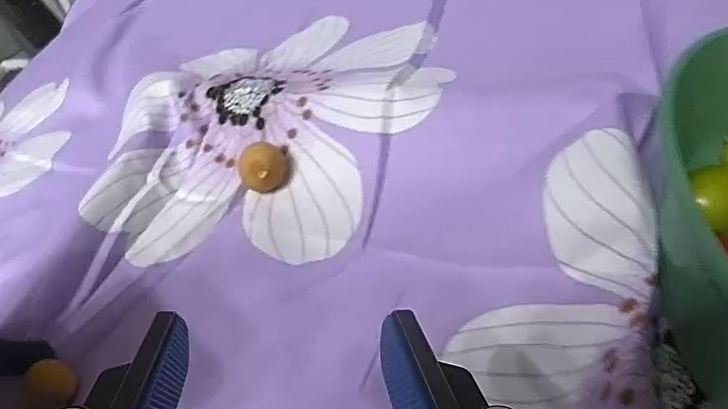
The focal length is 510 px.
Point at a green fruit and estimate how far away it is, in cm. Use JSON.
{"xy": [720, 193], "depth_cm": 16.0}
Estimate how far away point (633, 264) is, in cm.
15.4
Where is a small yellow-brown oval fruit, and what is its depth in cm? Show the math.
Position in the image: (260, 166)
Edges: (257, 142), (269, 191)
Apparent size = √((269 - 257)² + (191 - 142)²) = 50 px
Actual size ≈ 2.8 cm
Distance from the camera = focal length × actual size / apparent size = 510 × 2.8 / 50 = 28.6 cm
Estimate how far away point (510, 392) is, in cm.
16.6
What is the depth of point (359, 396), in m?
0.189
